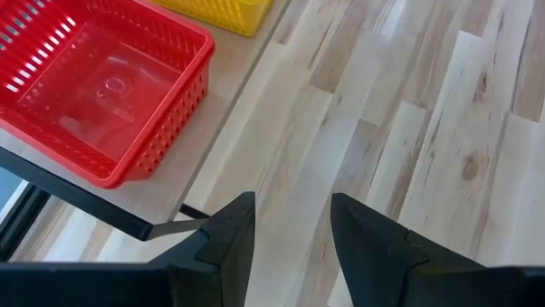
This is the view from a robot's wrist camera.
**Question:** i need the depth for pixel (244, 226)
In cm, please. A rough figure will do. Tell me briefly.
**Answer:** Relative to the camera, pixel (244, 226) sits at a depth of 8 cm.

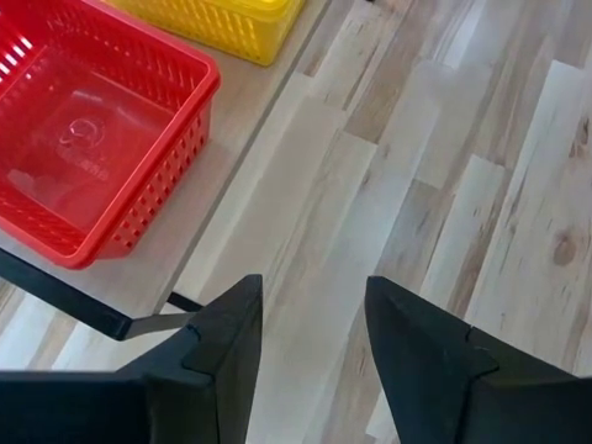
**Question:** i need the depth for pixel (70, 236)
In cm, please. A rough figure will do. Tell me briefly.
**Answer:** Relative to the camera, pixel (70, 236) sits at a depth of 20 cm.

